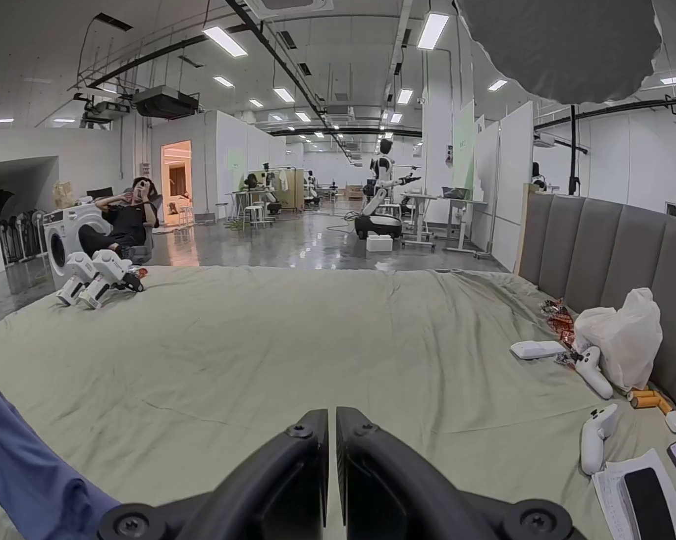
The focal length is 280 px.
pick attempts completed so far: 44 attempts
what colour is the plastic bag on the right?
the plastic bag is white.

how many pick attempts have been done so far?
44 attempts

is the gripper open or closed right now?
it looks closed

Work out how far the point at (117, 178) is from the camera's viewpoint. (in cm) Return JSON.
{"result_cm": 562}

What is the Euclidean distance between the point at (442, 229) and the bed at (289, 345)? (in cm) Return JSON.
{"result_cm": 502}

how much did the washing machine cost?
can't tell from the photo

